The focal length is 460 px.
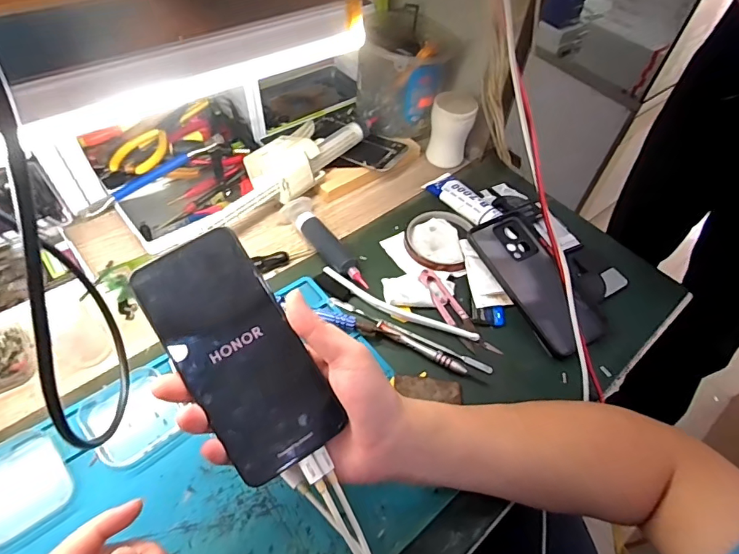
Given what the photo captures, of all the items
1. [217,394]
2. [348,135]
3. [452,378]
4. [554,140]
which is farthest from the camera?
[554,140]

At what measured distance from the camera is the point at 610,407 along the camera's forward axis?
34.1 centimetres

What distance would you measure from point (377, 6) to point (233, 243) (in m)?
0.432

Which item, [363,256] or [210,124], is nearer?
[363,256]

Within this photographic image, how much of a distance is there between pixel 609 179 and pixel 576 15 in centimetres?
39.1

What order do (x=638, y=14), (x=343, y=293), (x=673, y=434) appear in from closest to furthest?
1. (x=673, y=434)
2. (x=343, y=293)
3. (x=638, y=14)

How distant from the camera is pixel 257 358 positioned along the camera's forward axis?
307 mm

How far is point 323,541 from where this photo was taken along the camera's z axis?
0.334 metres

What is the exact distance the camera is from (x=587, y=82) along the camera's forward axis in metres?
1.048

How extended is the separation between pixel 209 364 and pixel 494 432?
0.202 meters

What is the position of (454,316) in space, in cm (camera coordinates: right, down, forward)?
(8.6, 3.9, 45.7)

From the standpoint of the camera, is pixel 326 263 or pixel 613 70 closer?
pixel 326 263

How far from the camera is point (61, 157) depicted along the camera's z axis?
47.1 cm

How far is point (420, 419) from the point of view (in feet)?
1.030

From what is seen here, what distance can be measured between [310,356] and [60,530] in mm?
210

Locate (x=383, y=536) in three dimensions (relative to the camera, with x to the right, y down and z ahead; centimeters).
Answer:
(1.1, 19.0, 33.7)

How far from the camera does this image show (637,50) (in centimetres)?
92.0

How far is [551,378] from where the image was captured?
0.421 m

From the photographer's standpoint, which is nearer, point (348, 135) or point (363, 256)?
point (363, 256)

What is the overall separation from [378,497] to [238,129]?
1.518ft

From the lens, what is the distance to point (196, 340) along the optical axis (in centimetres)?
30.2

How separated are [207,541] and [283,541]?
0.052 m

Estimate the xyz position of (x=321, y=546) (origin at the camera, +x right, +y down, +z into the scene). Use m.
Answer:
(-0.034, 0.193, 0.332)
